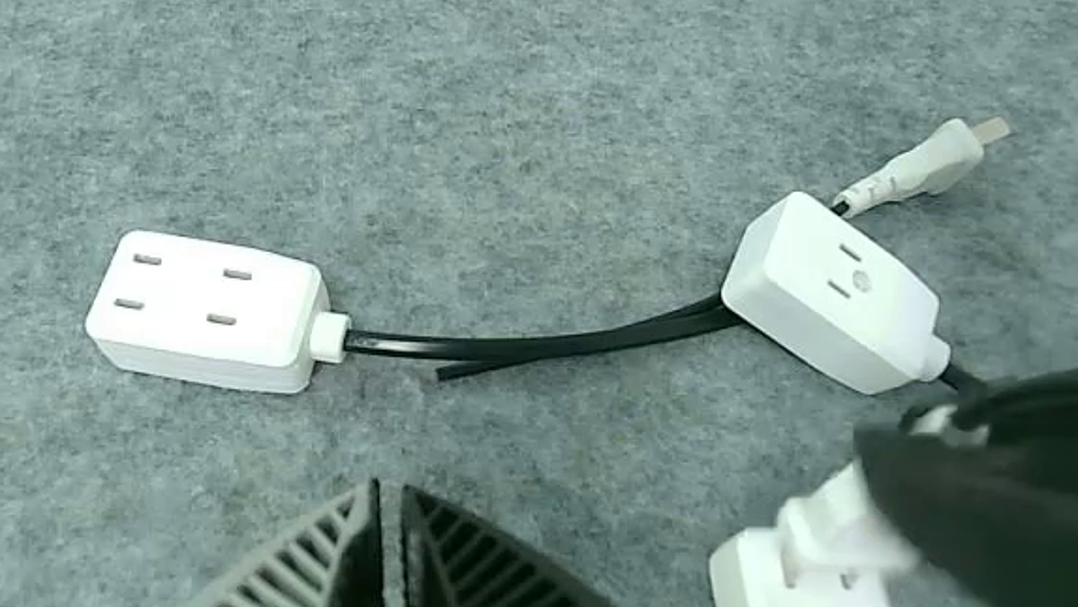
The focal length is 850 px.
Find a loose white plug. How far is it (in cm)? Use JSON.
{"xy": [939, 156], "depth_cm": 23.6}
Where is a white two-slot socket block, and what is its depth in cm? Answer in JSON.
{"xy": [211, 307], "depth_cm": 19.2}
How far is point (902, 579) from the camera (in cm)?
19.3
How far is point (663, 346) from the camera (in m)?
0.221
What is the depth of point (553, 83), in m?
0.269
